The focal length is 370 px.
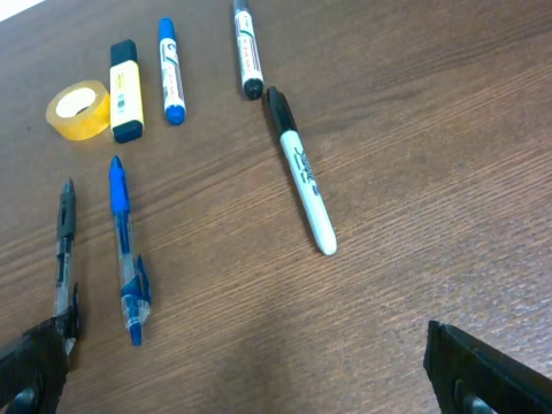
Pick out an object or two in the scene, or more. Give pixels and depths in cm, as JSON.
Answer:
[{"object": "blue pen", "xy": [124, 259], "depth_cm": 22.3}]

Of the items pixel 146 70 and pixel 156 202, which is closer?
pixel 156 202

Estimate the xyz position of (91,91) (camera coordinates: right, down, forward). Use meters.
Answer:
(-0.158, -0.099, 0.307)

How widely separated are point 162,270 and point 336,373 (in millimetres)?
114

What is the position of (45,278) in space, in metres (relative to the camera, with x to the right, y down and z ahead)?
(-0.153, 0.048, 0.236)

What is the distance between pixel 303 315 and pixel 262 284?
2.8 cm

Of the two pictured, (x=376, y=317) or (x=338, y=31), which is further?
(x=338, y=31)

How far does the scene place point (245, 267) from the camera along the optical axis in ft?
0.697

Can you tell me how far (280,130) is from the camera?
0.817 feet

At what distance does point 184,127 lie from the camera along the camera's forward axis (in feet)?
0.931

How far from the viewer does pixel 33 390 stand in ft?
0.254

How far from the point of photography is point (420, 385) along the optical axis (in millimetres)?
167

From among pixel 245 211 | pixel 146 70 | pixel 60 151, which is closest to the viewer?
pixel 245 211

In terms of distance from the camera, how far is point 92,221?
0.253 meters

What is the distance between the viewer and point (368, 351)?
0.178m

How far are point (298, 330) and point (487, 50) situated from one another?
227 millimetres

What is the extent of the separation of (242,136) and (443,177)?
13.3 centimetres

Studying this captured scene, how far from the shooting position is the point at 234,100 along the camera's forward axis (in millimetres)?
288
